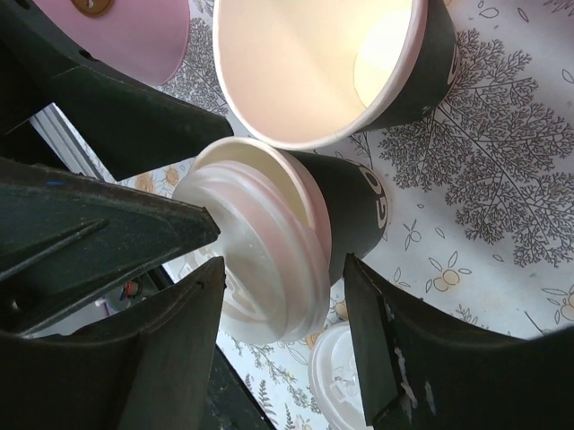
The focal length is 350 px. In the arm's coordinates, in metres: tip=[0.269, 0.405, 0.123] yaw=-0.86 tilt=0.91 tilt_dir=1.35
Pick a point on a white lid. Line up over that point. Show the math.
White lid: pixel (275, 300)
Spot straight below the gripper: (284, 264)
Error right in the image ~ 0.009 m, after correcting for the viewing angle (in raw pixels, the point is left of the landing spot)
Error up in the image ~ -0.008 m
Image right, in the arm's axes = (cos(yaw), sin(yaw)) = (cos(-0.86), sin(-0.86)) = (0.652, -0.758)
Image up, in the arm's axes = (-sin(yaw), cos(yaw)) = (0.758, 0.652)
Move = error right * image right + error up * image up = 0.009 * (0.652, -0.758) + (-0.008) * (0.758, 0.652) = (0.000, -0.012) m
Goal = tip + move = (0.269, 0.405) + (0.000, -0.012) = (0.269, 0.393) m
Length of the move = sqrt(0.000**2 + (-0.012)**2) = 0.012 m
Lined up to begin with (within 0.02 m)? 0.012 < 0.02, so yes
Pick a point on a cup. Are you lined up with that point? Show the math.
Cup: pixel (316, 72)
Spot straight below the gripper: (284, 264)
Error right in the image ~ -0.022 m, after correcting for the viewing angle (in raw pixels, the point is right of the landing spot)
Error up in the image ~ 0.091 m
Image right, in the arm's axes = (cos(yaw), sin(yaw)) = (cos(-0.86), sin(-0.86)) = (0.652, -0.758)
Image up, in the arm's axes = (-sin(yaw), cos(yaw)) = (0.758, 0.652)
Move = error right * image right + error up * image up = -0.022 * (0.652, -0.758) + 0.091 * (0.758, 0.652) = (0.055, 0.076) m
Goal = tip + move = (0.269, 0.405) + (0.055, 0.076) = (0.324, 0.481) m
Length of the move = sqrt(0.055**2 + 0.076**2) = 0.094 m
Lined up (within 0.02 m)? 0.094 >= 0.02, so no
